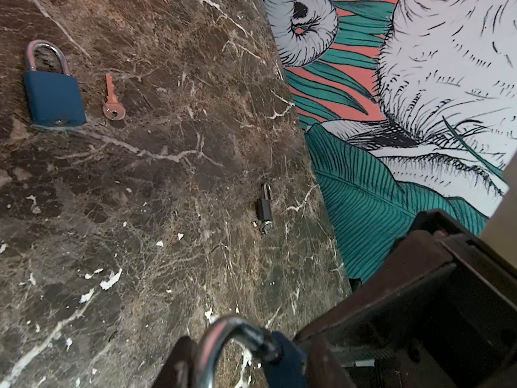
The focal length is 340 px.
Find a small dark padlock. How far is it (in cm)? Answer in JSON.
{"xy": [55, 98], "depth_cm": 24.8}
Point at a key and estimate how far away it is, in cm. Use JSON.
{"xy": [115, 110], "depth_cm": 30.3}
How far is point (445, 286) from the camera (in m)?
0.15
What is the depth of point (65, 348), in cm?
21.9
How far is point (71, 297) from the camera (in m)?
0.23
